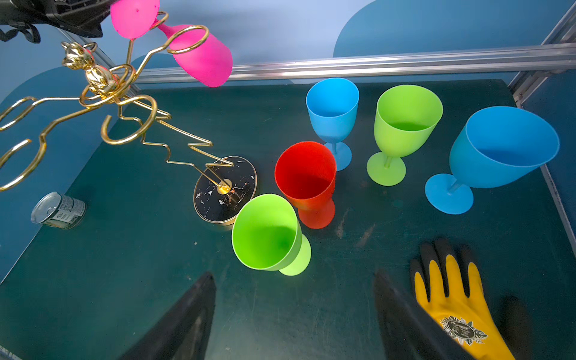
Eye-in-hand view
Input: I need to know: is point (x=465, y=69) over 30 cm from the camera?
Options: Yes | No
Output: Yes
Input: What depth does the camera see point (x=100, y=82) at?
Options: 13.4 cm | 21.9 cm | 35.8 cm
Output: 21.9 cm
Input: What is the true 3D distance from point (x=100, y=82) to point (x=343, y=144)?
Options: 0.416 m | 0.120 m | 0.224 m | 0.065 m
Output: 0.416 m
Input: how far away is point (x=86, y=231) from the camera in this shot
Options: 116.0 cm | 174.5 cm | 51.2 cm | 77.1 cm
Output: 51.2 cm
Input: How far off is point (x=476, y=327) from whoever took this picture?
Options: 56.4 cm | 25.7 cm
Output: 25.7 cm
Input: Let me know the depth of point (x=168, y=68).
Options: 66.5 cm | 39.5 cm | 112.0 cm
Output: 66.5 cm
